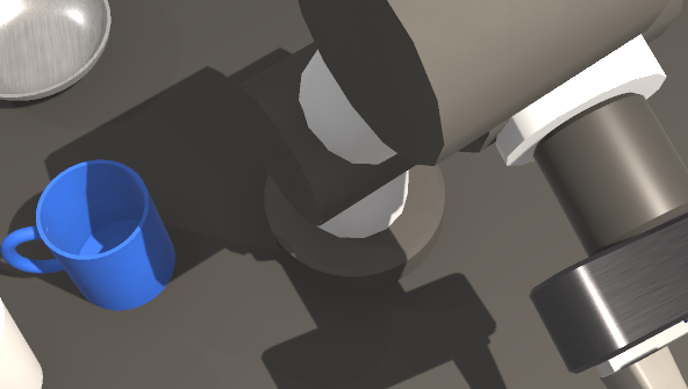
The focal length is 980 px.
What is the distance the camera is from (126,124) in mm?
833

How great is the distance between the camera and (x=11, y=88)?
0.847m

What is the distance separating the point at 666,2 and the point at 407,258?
36.7 centimetres

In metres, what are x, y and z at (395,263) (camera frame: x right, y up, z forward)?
(0.038, -0.051, 0.724)

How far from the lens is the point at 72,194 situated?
0.727 meters

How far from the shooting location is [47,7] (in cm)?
88.8

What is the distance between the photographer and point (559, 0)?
35.9 centimetres

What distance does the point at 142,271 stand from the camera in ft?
2.347

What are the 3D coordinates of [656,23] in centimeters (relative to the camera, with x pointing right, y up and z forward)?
(14.5, 7.9, 44.7)

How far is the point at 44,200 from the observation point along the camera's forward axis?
2.285 feet

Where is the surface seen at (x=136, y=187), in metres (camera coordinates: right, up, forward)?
(-0.152, 0.005, 0.723)

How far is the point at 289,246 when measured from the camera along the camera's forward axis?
73.4 cm

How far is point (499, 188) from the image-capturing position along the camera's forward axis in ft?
2.582
